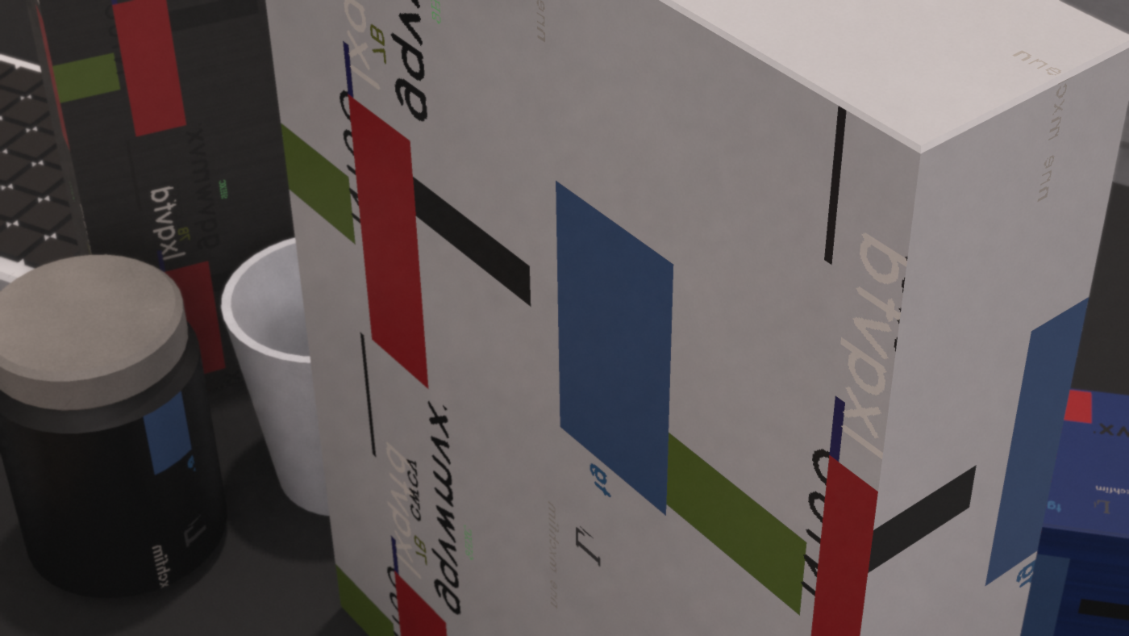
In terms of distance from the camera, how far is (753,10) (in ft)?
1.109

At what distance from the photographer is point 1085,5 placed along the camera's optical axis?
1.440 meters

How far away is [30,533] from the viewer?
60.4 centimetres

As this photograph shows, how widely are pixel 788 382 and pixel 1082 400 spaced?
0.246 metres

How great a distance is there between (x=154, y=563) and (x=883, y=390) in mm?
333

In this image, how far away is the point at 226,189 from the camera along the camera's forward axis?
2.127 ft

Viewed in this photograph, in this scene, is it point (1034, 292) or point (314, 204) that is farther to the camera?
point (314, 204)

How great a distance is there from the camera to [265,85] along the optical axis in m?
0.631

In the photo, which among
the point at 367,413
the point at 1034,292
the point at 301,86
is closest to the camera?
the point at 1034,292

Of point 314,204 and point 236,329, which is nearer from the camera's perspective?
point 314,204

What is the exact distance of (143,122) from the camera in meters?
0.620

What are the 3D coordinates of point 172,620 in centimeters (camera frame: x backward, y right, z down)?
(-60.9, -12.5, 9.7)

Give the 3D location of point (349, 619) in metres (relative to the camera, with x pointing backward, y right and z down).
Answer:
(-0.609, -0.069, 0.096)

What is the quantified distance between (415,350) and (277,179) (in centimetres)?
18.6

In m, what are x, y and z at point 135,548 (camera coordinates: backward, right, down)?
(-0.598, -0.134, 0.072)

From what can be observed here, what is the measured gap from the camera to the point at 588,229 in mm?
395

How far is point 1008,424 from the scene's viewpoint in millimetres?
370

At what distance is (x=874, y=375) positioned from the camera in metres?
0.337

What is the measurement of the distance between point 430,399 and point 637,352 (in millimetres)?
107

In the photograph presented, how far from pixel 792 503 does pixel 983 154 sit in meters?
0.090

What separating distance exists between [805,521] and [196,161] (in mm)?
327

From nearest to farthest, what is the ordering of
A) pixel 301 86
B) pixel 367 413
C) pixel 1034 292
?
pixel 1034 292 < pixel 301 86 < pixel 367 413
